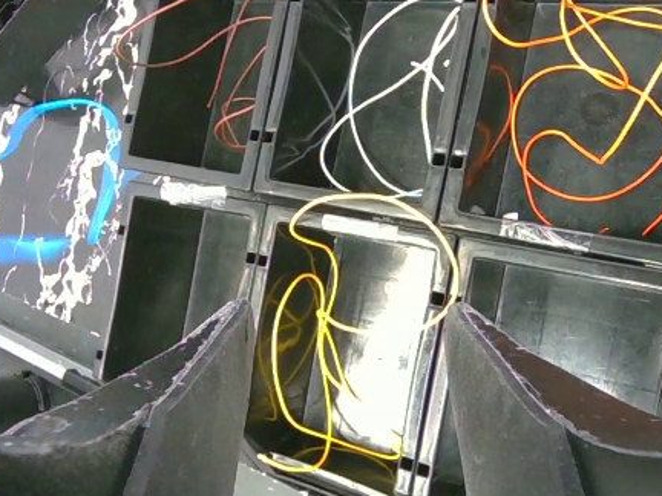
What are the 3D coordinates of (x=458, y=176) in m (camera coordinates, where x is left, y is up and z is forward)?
(-0.067, 0.037, 0.310)

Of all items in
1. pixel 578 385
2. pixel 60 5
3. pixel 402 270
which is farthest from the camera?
pixel 60 5

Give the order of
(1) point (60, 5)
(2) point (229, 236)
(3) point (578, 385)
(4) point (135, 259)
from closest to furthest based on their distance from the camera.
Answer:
(3) point (578, 385)
(4) point (135, 259)
(2) point (229, 236)
(1) point (60, 5)

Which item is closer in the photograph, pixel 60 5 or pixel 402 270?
pixel 402 270

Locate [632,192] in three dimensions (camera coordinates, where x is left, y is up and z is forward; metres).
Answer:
(-0.174, 0.032, 0.338)

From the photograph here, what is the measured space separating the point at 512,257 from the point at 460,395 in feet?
0.595

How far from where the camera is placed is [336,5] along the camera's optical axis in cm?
39.8

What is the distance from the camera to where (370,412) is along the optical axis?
40.8 cm

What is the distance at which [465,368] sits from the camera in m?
0.119

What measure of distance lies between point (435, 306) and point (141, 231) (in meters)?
0.226

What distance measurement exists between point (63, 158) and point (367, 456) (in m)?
0.395

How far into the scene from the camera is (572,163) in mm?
355

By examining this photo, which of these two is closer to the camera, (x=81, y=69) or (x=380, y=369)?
(x=380, y=369)

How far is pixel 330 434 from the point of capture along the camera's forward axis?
1.356 ft

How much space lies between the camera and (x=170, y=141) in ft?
1.487

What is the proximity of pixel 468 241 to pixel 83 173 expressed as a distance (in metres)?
0.397

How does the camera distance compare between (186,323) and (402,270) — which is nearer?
(402,270)

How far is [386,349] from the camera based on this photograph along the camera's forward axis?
1.330ft

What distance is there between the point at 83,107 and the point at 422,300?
376 mm

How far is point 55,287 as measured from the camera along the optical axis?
1.863 ft

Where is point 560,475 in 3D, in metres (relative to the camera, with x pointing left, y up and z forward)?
(-0.026, -0.025, 0.066)

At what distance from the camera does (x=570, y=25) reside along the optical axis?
360mm

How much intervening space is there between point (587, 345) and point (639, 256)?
0.095 meters
